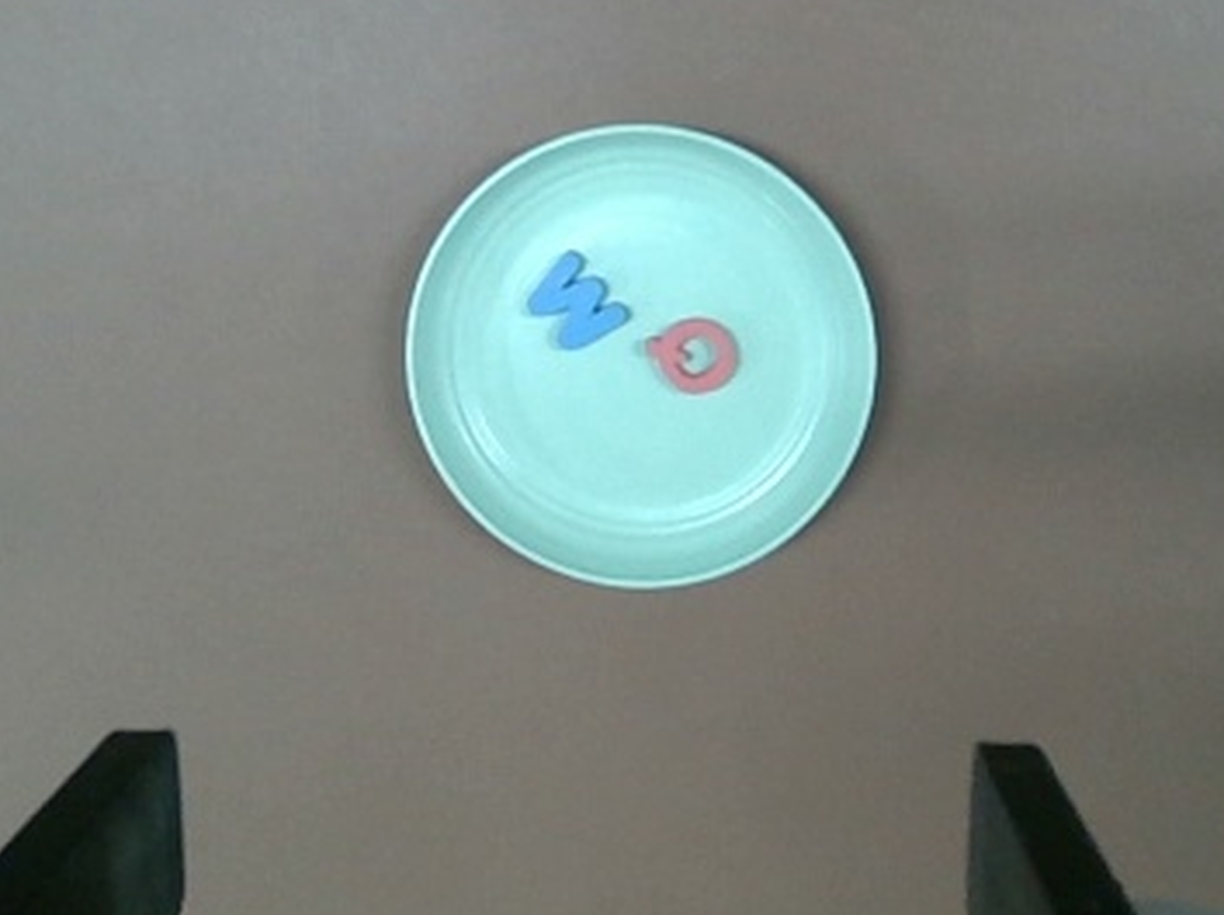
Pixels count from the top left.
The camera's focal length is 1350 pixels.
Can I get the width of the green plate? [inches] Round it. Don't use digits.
Eight inches
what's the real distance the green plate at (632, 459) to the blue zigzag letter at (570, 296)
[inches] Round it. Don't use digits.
Three inches
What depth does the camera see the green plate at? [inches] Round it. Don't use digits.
Twenty-four inches
